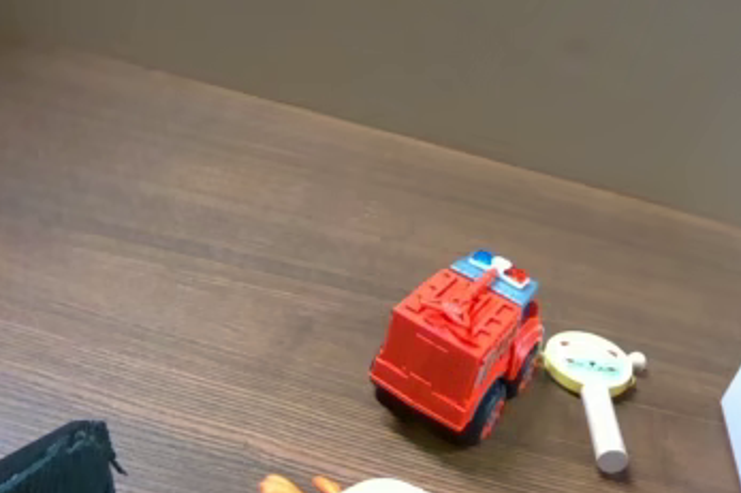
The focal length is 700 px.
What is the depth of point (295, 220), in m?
0.466
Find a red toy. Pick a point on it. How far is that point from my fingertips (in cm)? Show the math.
Where the fingertips would meet: at (443, 456), depth ≈ 9.5 cm
Red toy: at (464, 334), depth ≈ 29.8 cm
Ahead = object depth - fingertip depth = 29.8 - 9.5 = 20.3 cm
Right of the fingertips ≈ 0.7 cm
Down from the fingertips ≈ 1.9 cm
Total distance = √(ahead² + right² + down²) = √(20.3² + 0.7² + 1.9²) = 20.4 cm
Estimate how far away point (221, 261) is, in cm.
41.0
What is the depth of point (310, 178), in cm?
52.4
